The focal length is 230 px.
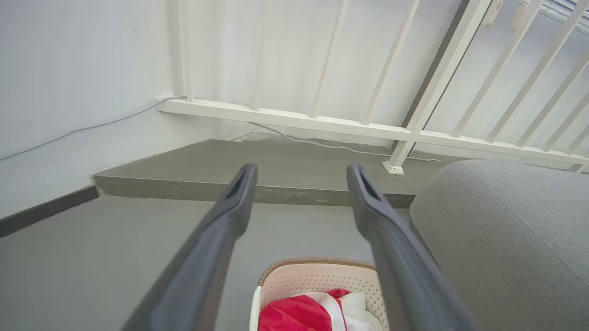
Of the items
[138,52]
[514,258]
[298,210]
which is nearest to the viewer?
[514,258]

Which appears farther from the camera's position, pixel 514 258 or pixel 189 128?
pixel 189 128

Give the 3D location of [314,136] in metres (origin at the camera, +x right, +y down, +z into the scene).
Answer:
(0.096, -0.100, 1.045)

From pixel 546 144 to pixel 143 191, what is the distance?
1.679 metres

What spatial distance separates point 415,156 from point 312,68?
0.645 meters

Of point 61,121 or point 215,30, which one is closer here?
point 61,121

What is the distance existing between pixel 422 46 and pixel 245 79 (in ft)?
2.425

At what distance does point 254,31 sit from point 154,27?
0.334 metres

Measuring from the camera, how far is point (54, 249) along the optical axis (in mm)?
492

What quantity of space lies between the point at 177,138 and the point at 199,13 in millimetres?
390

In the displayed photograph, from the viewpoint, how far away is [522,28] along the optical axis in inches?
26.71

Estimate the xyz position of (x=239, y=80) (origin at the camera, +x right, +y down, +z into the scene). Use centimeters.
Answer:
(-20.4, -29.1, 84.0)

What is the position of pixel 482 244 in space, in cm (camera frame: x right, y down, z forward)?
(38.9, 17.9, 45.1)

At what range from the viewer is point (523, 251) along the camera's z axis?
38.4 cm

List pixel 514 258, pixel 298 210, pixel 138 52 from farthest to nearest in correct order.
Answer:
1. pixel 298 210
2. pixel 138 52
3. pixel 514 258

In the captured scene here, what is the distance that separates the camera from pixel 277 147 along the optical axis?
921mm

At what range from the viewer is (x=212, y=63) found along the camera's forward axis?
2.364ft

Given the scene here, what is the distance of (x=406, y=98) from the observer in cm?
104.8

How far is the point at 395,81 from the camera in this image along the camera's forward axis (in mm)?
986

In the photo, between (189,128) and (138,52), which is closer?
(138,52)

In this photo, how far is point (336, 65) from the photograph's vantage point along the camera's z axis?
0.915 metres

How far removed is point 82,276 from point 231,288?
0.322 meters

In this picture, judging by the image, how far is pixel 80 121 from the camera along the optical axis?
514 mm
